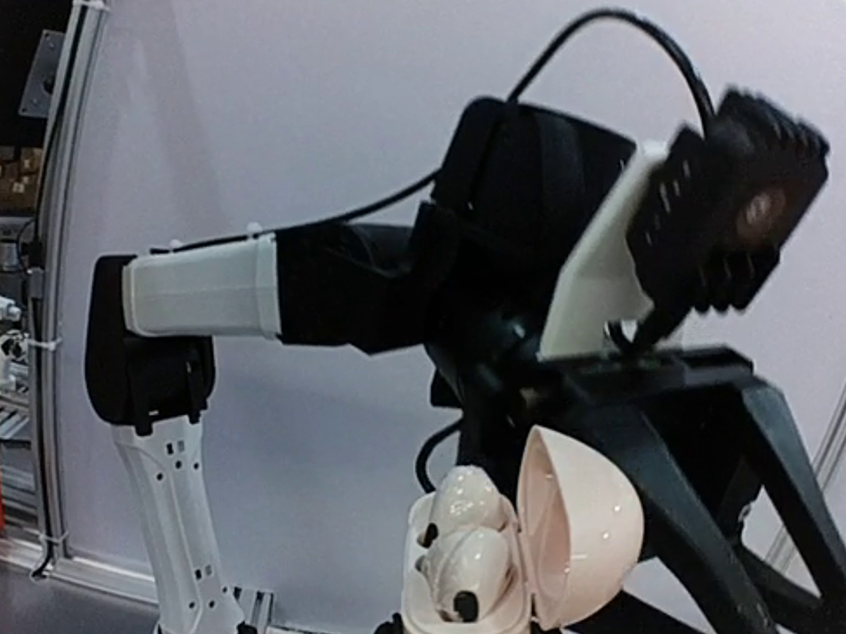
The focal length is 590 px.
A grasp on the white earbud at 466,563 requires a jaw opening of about 1.3cm.
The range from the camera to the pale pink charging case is 7.8cm.
